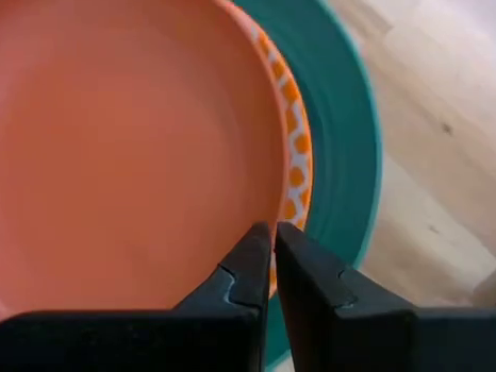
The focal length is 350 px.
Q1. Which side of the orange plate seen at 98,153 do I nudge, left or right, so it ends up closer to the middle of the image?
A1. Left.

Q2. If a curtain were drawn across the photo starting from the right edge, would the orange plate seen at 98,153 be hidden before the centre is?
A2. No.

